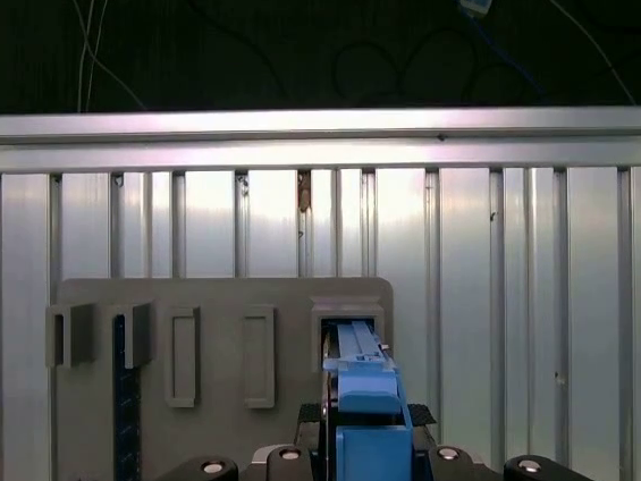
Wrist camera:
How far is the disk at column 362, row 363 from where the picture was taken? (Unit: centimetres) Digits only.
14.9
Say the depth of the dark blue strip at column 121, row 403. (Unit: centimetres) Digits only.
25.6
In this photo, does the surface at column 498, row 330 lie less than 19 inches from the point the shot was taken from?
Yes
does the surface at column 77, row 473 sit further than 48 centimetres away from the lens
No
